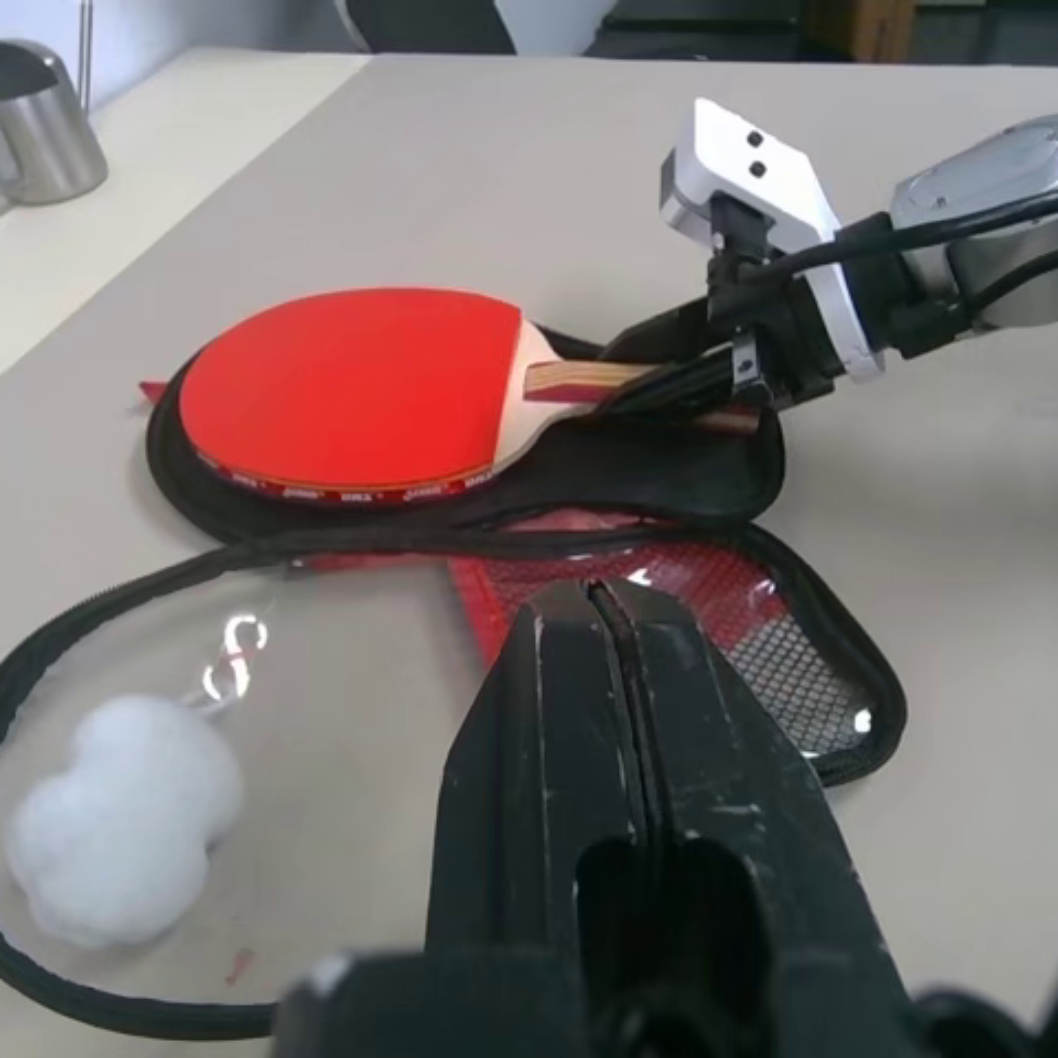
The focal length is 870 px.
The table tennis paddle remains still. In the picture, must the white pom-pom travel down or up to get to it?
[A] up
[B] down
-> A
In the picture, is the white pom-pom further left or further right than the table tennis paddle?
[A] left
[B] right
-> A
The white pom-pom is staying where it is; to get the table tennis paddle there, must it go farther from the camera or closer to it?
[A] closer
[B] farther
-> A
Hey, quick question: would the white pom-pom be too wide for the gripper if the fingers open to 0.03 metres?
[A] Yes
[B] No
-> A
